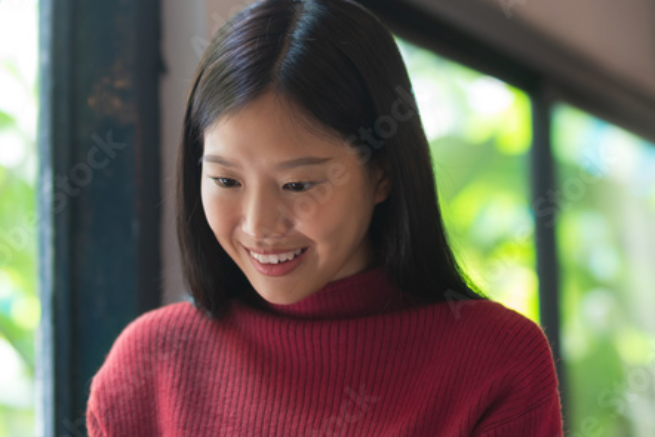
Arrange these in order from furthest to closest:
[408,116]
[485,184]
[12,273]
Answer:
1. [485,184]
2. [12,273]
3. [408,116]

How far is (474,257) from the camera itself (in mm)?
3847

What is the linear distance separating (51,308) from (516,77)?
7.35ft

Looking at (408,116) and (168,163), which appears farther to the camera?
(168,163)

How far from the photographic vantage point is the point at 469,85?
3624 millimetres

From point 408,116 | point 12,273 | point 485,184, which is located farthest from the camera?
point 485,184

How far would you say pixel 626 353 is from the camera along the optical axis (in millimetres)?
4680

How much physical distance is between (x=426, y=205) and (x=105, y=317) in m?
0.74

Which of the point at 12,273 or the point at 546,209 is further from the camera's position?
the point at 546,209

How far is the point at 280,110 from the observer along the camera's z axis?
1.30 metres

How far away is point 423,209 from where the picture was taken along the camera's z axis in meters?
1.40

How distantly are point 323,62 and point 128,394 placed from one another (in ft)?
1.47

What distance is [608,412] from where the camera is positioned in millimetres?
4528

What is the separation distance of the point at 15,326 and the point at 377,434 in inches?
29.9

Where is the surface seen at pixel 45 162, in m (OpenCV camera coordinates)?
(-0.43, -0.09, 1.98)

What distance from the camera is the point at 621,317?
464 centimetres

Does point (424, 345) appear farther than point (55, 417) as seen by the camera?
No

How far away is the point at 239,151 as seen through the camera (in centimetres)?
131

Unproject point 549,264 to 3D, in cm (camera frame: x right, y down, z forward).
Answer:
(66, 14, 406)

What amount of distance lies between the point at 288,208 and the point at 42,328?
0.78 meters

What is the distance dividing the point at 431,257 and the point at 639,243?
11.7ft

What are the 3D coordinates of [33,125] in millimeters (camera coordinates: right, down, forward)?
(-444, -142, 1973)

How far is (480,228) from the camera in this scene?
3.95 metres
